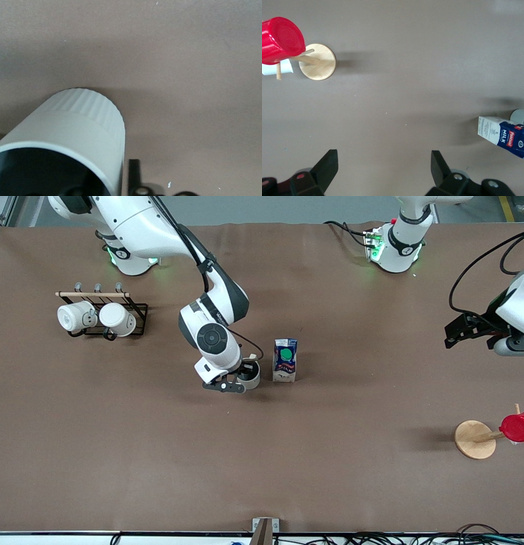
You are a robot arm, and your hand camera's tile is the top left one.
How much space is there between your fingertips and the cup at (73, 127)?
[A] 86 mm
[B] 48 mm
B
